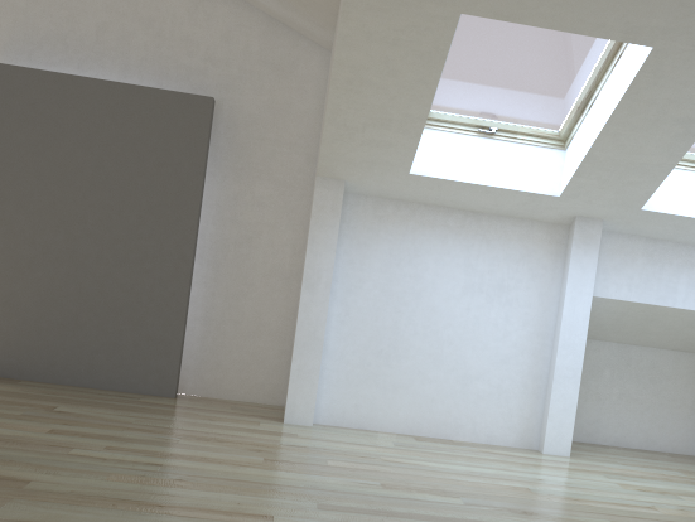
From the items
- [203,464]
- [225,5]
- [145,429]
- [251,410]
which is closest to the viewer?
[203,464]

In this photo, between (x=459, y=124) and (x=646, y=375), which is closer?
(x=459, y=124)

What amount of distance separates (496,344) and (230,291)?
214cm

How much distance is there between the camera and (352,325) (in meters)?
7.97

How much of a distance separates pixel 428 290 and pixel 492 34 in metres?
2.04

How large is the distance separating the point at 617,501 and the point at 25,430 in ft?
10.7

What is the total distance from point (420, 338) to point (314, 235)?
1059mm

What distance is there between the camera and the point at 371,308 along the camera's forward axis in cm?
797

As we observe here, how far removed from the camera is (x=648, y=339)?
8762 mm

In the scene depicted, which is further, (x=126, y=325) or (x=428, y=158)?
(x=126, y=325)

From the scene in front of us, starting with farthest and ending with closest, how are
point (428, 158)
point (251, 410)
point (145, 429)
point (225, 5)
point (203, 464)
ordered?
point (225, 5), point (251, 410), point (428, 158), point (145, 429), point (203, 464)

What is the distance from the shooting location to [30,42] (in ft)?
28.6

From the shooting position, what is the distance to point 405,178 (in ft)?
25.2

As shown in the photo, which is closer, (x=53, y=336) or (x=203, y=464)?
(x=203, y=464)

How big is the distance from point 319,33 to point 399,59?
2.18 meters

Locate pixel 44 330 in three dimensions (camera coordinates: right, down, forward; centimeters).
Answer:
(-219, 52, 839)

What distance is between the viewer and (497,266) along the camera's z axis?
26.3ft

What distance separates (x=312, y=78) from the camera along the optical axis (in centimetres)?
883

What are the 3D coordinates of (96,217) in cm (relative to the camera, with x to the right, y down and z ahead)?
(-181, -31, 842)

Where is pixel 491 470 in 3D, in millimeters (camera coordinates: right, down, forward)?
(874, 1280, 6714)

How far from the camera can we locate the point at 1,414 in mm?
6607

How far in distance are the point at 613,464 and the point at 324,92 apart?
11.8ft

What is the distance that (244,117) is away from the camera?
8.80 metres
